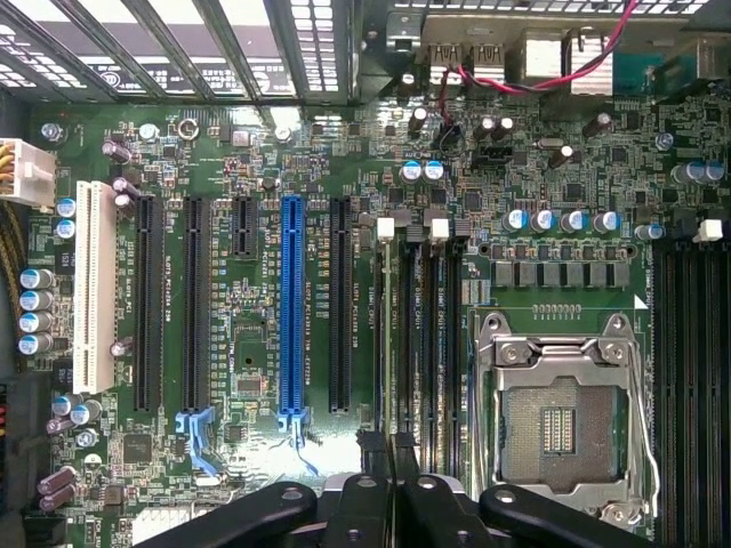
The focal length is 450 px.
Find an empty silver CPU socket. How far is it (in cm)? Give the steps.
Location: (560, 428)
Endpoints: (475, 418), (647, 421)
Size in the image = sqrt((647 - 475)**2 + (421 - 418)**2) = 172 px
Actual size ~ 7.5 cm
Depth = focal length * actual size / size in the image = 450 * 7.5 / 172 = 19.6 cm
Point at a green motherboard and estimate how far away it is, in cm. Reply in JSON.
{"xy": [246, 365], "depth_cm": 19.4}
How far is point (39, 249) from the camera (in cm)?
19.2
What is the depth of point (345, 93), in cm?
18.7
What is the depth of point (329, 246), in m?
0.20
